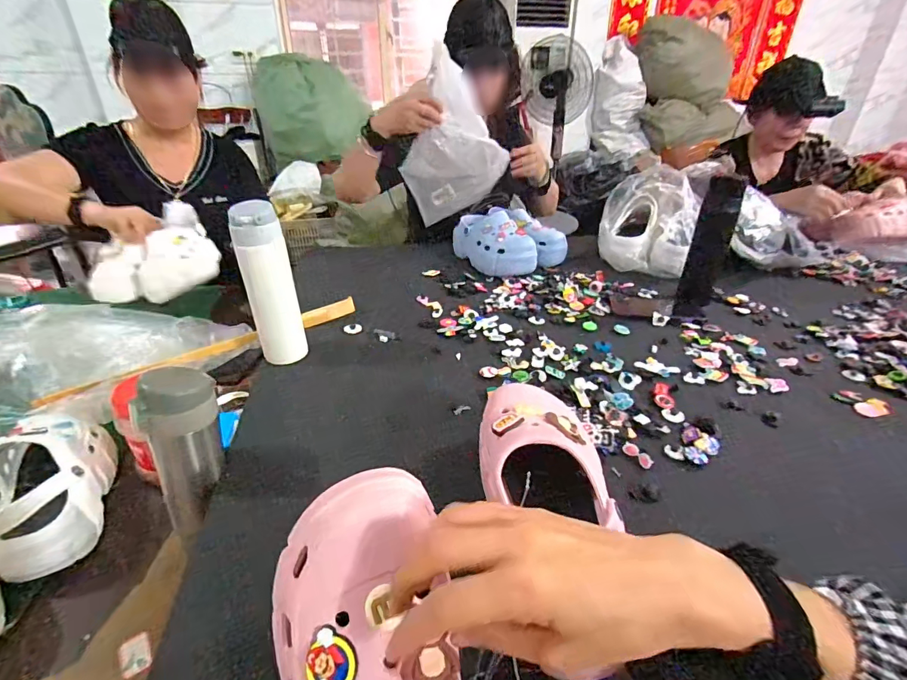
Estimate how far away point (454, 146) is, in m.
0.97
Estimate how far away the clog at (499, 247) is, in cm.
100.3
